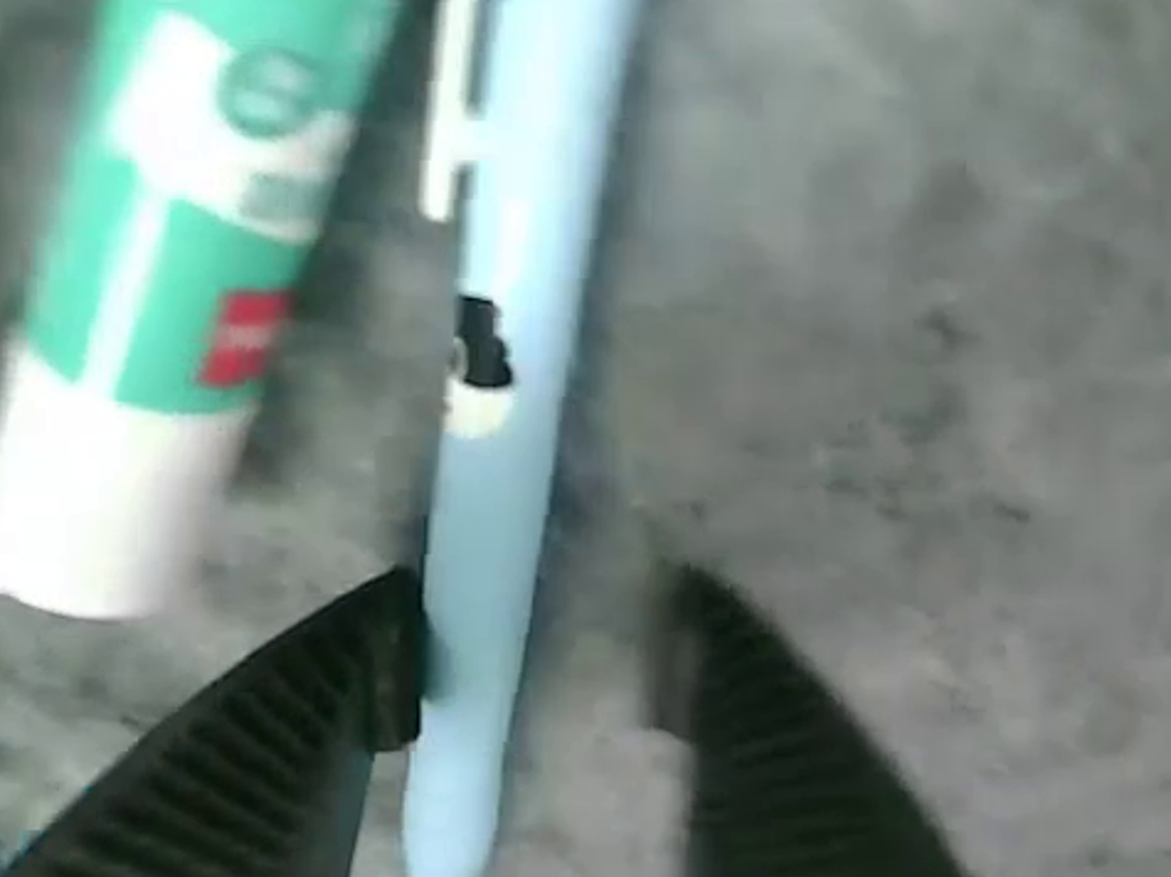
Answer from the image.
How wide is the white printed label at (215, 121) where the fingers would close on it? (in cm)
About 1.6 centimeters.

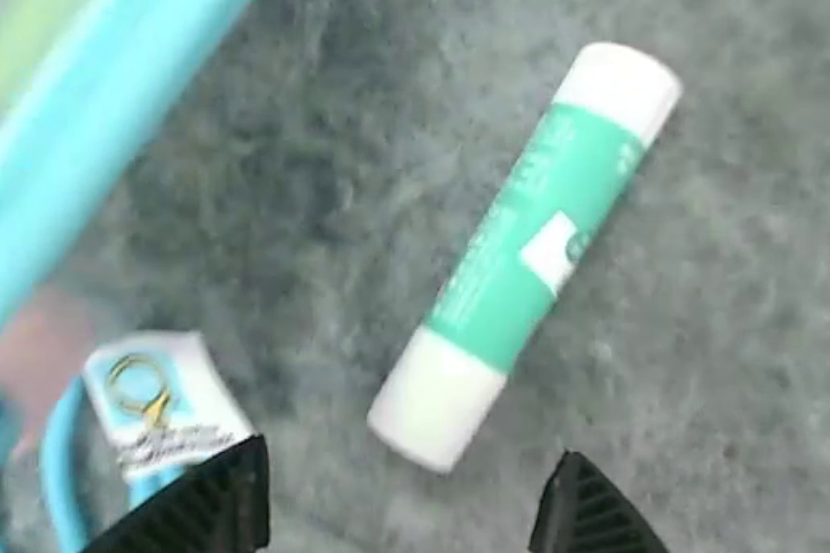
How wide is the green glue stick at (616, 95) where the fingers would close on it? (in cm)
About 1.9 centimeters.

